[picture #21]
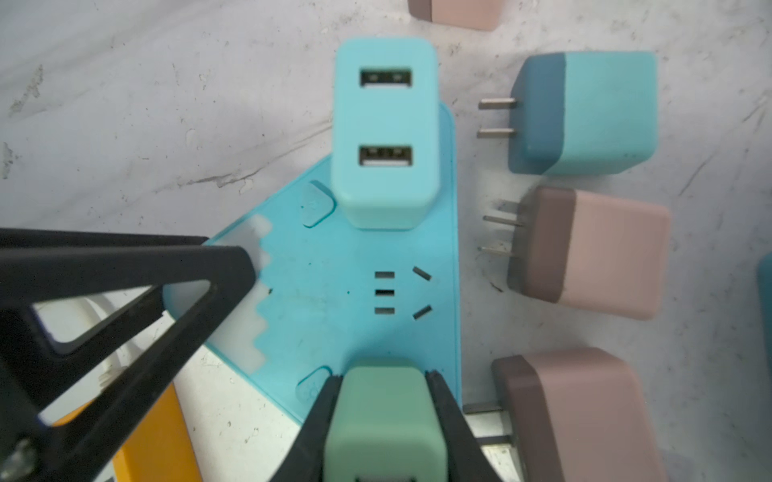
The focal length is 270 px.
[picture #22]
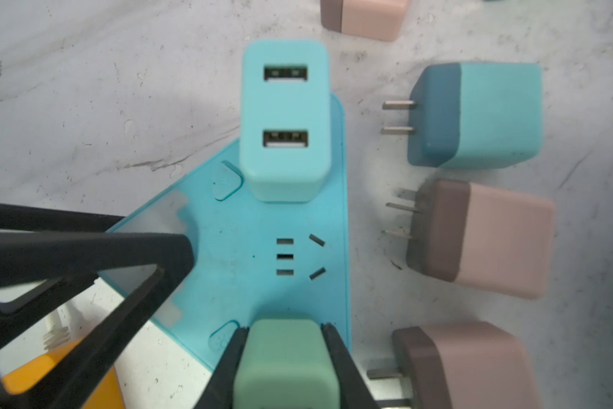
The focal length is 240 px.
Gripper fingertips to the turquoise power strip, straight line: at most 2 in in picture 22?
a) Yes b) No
a) Yes
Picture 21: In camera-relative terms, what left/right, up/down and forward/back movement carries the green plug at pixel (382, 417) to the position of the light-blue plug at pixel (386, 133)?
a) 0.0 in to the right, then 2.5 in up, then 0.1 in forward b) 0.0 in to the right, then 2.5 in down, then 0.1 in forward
a) 0.0 in to the right, then 2.5 in up, then 0.1 in forward
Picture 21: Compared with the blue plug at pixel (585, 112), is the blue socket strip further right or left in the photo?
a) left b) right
a) left
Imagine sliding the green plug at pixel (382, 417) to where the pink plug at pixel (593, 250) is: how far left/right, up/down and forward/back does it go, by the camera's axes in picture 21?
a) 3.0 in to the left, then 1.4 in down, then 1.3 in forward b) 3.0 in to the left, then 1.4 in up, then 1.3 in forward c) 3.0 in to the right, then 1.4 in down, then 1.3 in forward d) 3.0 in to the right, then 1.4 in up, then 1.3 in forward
d) 3.0 in to the right, then 1.4 in up, then 1.3 in forward
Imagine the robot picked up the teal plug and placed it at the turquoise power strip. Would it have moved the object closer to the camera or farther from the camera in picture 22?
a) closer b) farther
b) farther
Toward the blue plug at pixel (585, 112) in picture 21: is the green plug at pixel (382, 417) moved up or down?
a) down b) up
b) up
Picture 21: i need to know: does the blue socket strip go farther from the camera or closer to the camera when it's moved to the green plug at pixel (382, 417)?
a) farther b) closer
b) closer
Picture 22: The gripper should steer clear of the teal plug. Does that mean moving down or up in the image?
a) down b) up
a) down
